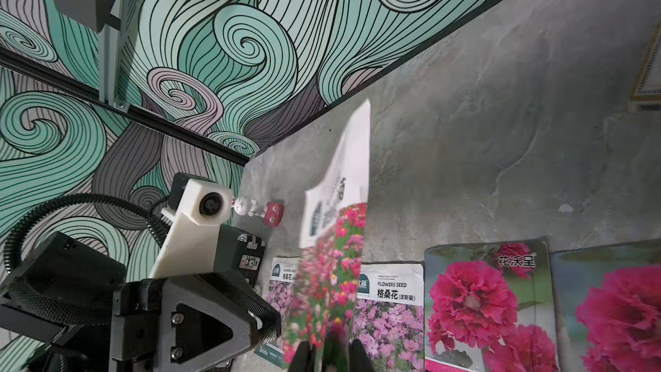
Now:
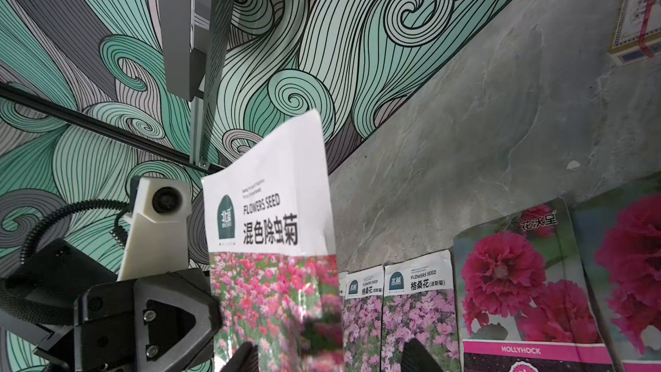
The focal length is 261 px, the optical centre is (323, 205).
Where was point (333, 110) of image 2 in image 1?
[296, 67]
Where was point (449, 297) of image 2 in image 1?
[418, 314]
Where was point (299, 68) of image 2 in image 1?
[259, 7]
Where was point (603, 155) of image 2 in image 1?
[596, 208]
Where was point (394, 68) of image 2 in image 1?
[374, 33]
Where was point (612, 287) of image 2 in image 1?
[588, 345]
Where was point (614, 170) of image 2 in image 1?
[605, 227]
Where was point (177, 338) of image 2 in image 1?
moved
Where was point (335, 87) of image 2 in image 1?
[302, 40]
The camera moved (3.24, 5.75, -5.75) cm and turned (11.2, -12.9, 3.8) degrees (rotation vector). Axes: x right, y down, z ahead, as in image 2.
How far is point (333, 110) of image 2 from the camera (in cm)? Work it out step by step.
Match in image 1: (296, 67)
Lens distortion: small, but non-square pixels can throw off triangulation
Depth by eye ≈ 60.4 cm
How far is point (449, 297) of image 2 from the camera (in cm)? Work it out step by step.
Match in image 1: (418, 314)
Lens distortion: small
With the camera's turn undone = (418, 314) rotated by (-11.2, 12.9, -3.8) degrees = (520, 390)
Shift in y = 390 − 297 = 93 px
Pixels from centre = 390 − 205 = 185 px
Depth = (focal length × move down − pixels from centre × move ahead) ÷ shift = (261 × 5.75 − 185 × (-5.75)) ÷ 93 = (1500.75 − (-1063.75)) ÷ 93 = 2564.5 ÷ 93 = 27.6 cm
